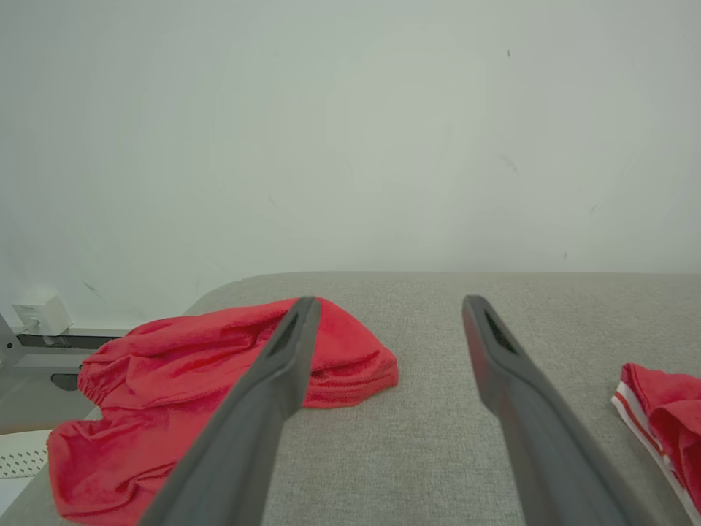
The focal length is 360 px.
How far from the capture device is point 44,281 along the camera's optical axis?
2.835 feet

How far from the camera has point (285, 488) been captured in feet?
0.697

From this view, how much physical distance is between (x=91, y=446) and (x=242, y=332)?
4.62 inches

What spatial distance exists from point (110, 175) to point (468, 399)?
2.488 ft

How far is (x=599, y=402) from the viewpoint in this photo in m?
0.226

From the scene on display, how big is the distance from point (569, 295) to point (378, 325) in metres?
0.199

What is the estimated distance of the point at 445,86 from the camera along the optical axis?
0.551 m

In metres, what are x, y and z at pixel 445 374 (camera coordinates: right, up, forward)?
(0.070, -0.083, 0.267)

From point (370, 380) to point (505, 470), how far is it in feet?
0.317

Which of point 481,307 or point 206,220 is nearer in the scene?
point 481,307

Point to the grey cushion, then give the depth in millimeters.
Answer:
(426, 437), 224 millimeters

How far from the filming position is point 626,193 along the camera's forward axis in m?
0.582

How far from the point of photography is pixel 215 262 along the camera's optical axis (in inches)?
30.32

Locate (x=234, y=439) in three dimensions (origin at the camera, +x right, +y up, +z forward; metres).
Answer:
(-0.021, -0.031, 0.066)

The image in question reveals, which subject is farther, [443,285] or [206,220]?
[206,220]

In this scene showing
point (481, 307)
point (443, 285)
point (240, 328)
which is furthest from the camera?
point (443, 285)

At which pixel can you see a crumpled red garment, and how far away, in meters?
(148, 379), 0.253 meters

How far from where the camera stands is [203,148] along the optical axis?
66.0 centimetres

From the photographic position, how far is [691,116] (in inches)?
20.12
